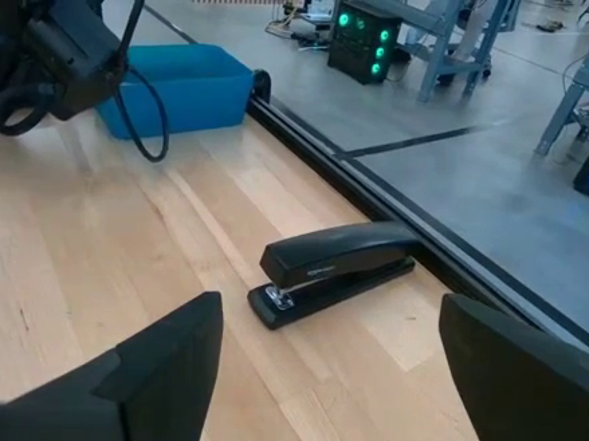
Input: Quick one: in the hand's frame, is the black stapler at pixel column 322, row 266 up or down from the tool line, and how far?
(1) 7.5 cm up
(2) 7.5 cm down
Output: 2
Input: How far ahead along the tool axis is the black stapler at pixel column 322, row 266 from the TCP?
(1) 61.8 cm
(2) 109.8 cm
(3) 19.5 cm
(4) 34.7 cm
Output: 3
